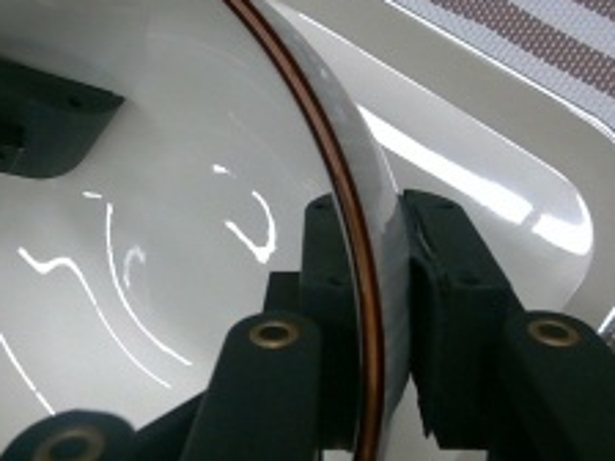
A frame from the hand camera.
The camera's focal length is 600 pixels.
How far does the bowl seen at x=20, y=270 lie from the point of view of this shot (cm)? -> 14.9 cm.
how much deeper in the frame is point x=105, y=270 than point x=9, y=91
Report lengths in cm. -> 6.3 cm.
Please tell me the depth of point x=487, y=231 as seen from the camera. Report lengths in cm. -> 15.2 cm.
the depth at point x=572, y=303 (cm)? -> 14.2 cm.
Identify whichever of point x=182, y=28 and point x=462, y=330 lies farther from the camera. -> Point x=182, y=28.
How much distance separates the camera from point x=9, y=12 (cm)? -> 9.8 cm.
